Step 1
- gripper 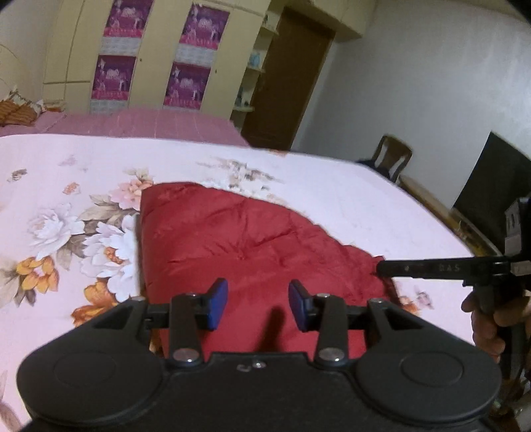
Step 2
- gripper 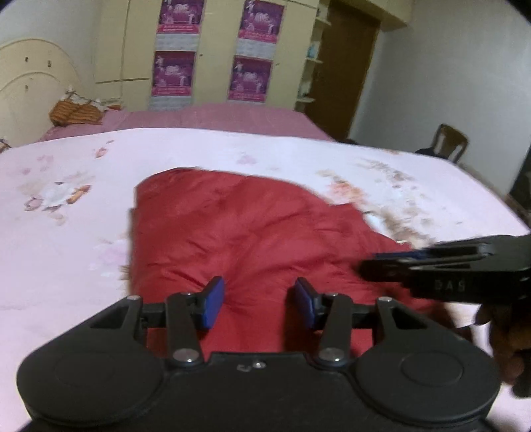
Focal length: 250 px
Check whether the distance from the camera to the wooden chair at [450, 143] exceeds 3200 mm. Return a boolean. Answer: false
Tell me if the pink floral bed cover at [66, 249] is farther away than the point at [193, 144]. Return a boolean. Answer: false
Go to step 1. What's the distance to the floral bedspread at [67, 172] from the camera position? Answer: 310 mm
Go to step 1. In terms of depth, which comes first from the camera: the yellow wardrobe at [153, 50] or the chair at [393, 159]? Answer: the yellow wardrobe
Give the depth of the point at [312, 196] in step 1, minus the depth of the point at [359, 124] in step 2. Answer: -2497 mm
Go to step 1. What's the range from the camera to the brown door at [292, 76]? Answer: 2591 mm
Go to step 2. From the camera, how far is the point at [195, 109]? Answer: 1529 mm
